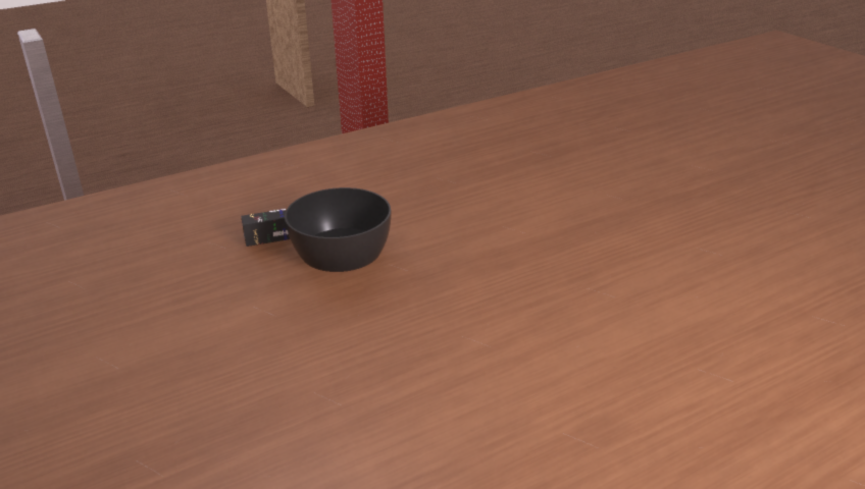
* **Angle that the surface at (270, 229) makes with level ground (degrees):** 90
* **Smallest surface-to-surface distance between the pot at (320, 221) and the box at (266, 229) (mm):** 11
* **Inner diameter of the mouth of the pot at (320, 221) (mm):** 129
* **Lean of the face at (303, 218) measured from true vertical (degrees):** 13
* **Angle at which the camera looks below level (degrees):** 31
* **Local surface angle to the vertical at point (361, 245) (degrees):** 7
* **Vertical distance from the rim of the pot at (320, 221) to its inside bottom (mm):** 54
